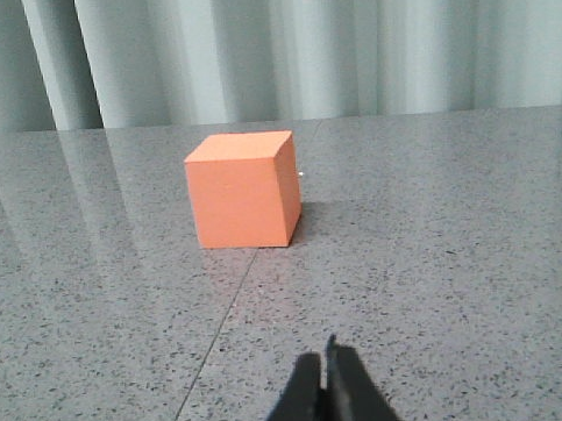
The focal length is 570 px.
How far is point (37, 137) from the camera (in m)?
0.704
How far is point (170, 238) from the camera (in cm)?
40.4
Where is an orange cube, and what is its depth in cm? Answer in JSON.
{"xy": [242, 176], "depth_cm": 35.9}
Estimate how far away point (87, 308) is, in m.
0.324
